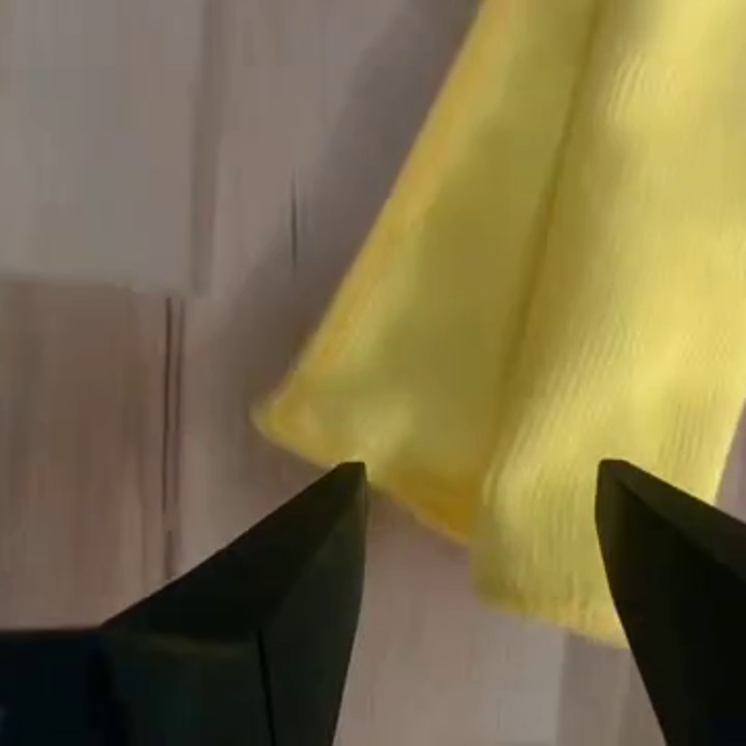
Prompt: Estimate the gripper-frame move that brings the fingertips to the yellow cloth at (541, 334). Answer in a sentence.
Response: In the tool frame, the yellow cloth at (541, 334) is offset from the fingertips by 14 millimeters right, 15 millimeters up and 38 millimeters forward.

